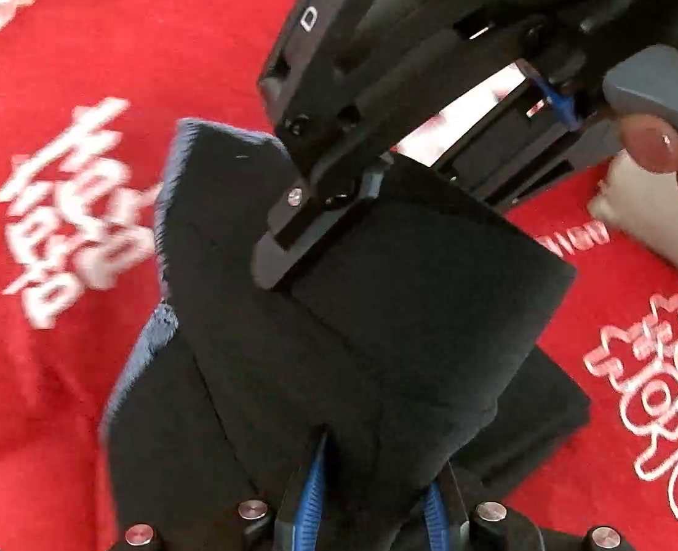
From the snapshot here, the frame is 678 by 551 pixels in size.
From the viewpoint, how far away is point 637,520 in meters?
0.14

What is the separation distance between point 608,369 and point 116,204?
38.4 centimetres

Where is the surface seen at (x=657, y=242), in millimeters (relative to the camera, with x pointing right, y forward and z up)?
(350, 310, 55)

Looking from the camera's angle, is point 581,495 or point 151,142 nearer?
point 581,495

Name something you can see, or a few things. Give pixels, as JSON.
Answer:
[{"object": "dark pants", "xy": [371, 351]}]

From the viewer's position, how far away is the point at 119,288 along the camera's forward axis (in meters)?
0.26

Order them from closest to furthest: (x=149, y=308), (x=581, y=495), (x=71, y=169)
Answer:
(x=581, y=495) → (x=71, y=169) → (x=149, y=308)

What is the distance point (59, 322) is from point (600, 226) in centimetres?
54.0

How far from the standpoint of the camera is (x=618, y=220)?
13.70 inches

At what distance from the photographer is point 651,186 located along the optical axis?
0.974 feet

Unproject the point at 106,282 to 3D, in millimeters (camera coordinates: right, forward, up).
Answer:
(-179, 252, 1)

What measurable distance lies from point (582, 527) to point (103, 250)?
1.225 ft

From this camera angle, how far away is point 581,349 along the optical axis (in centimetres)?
24.6

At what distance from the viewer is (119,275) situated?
0.25 m

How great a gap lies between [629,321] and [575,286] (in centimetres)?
6.0

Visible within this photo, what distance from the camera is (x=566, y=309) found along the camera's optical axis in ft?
0.91

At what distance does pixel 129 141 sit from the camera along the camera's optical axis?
22.7cm
